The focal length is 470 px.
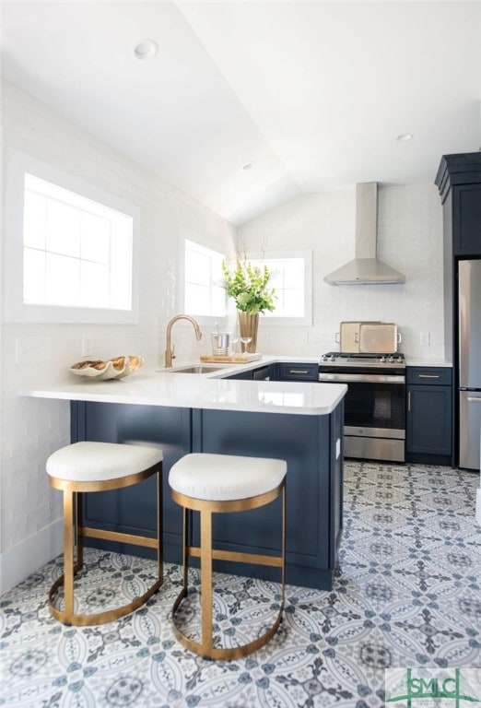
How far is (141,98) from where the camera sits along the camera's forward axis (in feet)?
8.64

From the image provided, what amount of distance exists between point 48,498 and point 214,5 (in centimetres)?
262

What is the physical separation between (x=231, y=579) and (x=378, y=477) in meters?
1.93

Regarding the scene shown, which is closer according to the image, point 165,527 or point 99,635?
point 99,635

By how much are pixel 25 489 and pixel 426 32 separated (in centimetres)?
310

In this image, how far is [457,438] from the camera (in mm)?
3941

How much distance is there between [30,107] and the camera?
227cm

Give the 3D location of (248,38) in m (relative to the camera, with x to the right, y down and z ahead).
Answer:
(0.04, -1.74, 2.56)

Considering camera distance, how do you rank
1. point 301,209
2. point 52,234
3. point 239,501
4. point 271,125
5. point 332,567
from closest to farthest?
point 239,501 → point 332,567 → point 52,234 → point 271,125 → point 301,209

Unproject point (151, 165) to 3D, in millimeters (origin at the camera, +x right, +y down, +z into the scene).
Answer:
(-631, -1338, 3307)

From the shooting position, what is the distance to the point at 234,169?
391 cm

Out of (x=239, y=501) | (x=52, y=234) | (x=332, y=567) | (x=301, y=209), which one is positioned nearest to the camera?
(x=239, y=501)

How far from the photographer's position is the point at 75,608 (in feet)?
6.42

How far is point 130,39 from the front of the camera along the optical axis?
7.35ft

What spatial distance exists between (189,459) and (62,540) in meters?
1.10

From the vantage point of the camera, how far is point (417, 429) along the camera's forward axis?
406 centimetres

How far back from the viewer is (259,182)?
440cm

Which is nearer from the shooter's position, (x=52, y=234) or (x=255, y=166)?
(x=52, y=234)

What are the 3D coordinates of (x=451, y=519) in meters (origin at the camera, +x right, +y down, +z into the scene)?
(1.30, 1.02, 2.88)

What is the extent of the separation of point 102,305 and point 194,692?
2179mm

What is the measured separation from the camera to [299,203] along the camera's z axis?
5.11 m

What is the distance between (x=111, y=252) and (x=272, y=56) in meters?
1.52

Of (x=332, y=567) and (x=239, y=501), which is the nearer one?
(x=239, y=501)
